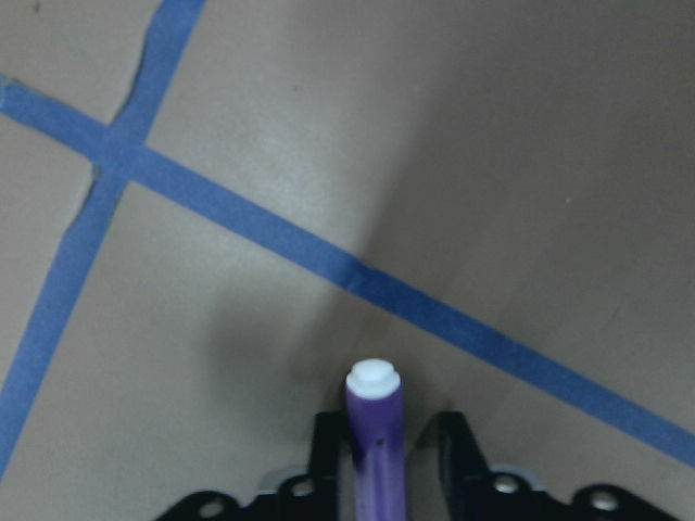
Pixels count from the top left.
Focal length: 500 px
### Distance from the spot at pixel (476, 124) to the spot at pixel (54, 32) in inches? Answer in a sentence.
A straight line from the spot at pixel (54, 32) to the spot at pixel (476, 124) would be 4.2 inches long.

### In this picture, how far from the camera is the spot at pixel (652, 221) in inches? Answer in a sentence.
Seen from the camera, the spot at pixel (652, 221) lies at a depth of 5.4 inches.

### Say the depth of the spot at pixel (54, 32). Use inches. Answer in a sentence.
Relative to the camera, the spot at pixel (54, 32) sits at a depth of 4.8 inches.

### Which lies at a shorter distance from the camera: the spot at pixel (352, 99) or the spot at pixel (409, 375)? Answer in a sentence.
Between the spot at pixel (352, 99) and the spot at pixel (409, 375), the one more in the foreground is the spot at pixel (352, 99).

